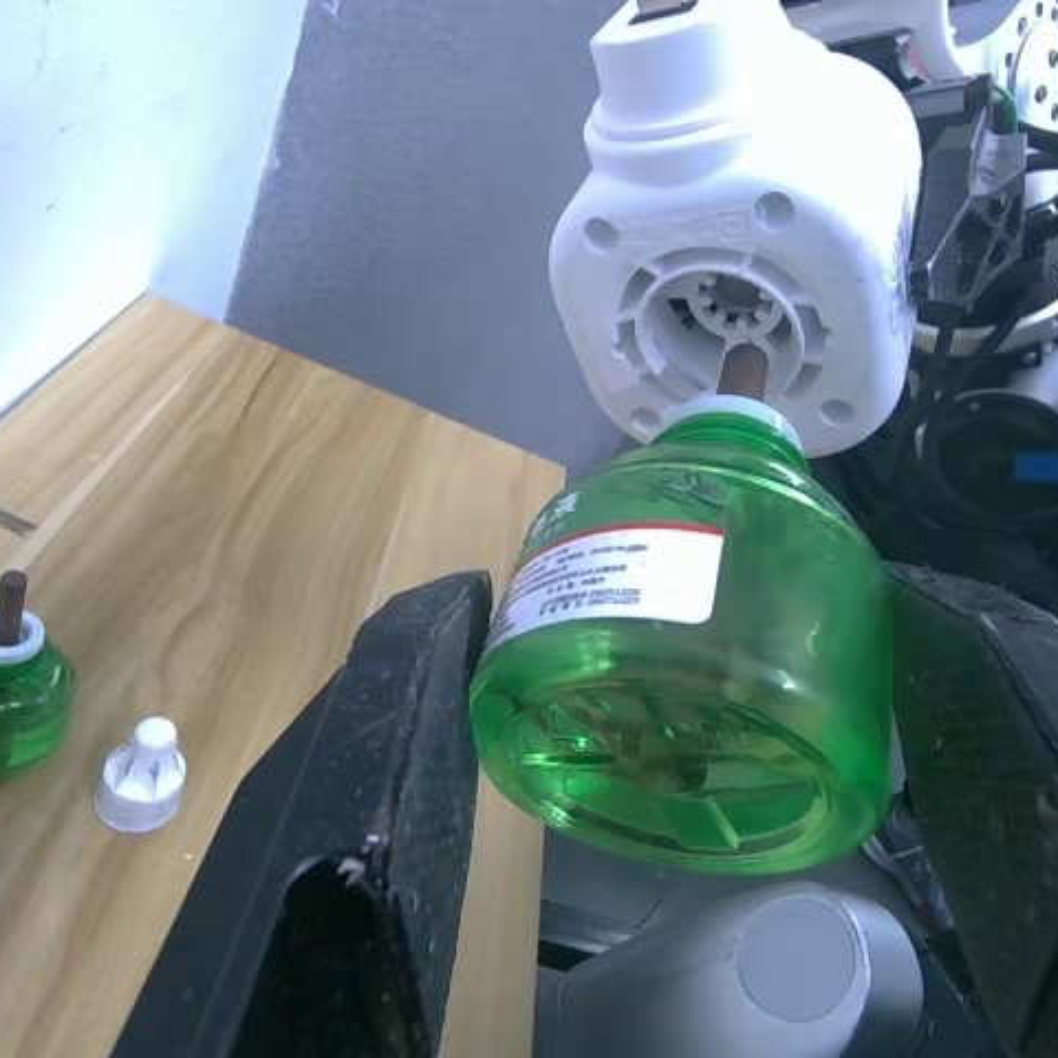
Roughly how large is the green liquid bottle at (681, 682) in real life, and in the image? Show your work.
Real size ~ 5.4 cm
Opposite edges: (681, 415), (681, 865)
Apparent size = 865 - 415 = 450 px
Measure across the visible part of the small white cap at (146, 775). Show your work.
Real size ~ 2.6 cm
Opposite edges: (105, 765), (182, 784)
Apparent size = sqrt((182 - 105)**2 + (784 - 765)**2) = 79 px
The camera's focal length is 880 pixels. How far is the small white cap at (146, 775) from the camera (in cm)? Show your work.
Distance = focal length * real size / apparent size = 880 * 2.6 / 79 = 29.0 cm
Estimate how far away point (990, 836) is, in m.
0.07
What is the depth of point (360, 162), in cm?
69.9
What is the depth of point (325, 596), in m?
0.42
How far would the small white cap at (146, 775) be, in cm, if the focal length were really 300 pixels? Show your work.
Distance = focal length * real size / apparent size = 300 * 2.6 / 79 = 9.9 cm
